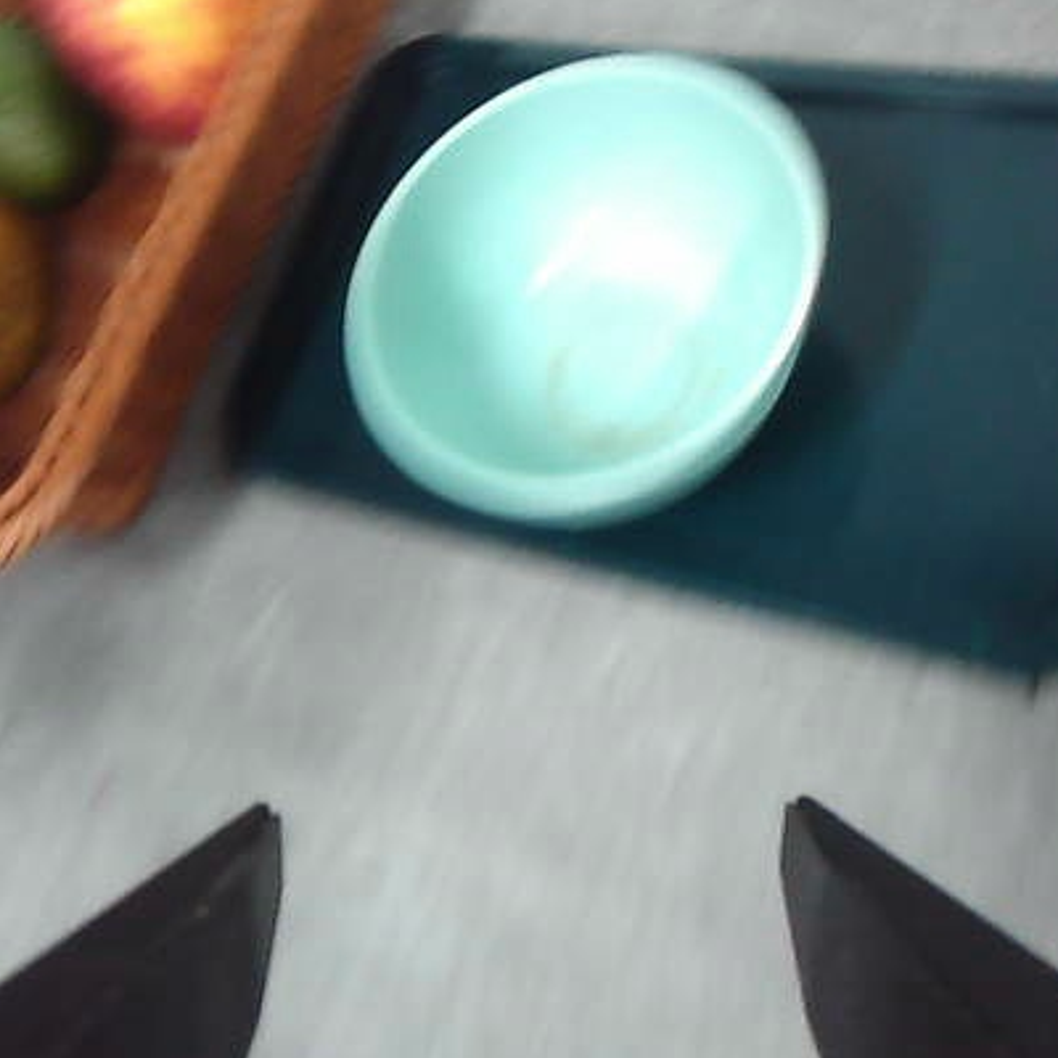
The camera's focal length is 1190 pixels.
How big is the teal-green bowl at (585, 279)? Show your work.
Real span ≈ 12.6 cm
Edge pixels: (510, 517), (655, 55)
Span in pixels = √((655 - 510)² + (517 - 55)²) = 484 px
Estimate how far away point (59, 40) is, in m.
0.37
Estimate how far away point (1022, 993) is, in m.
0.08
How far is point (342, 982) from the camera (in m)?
0.32
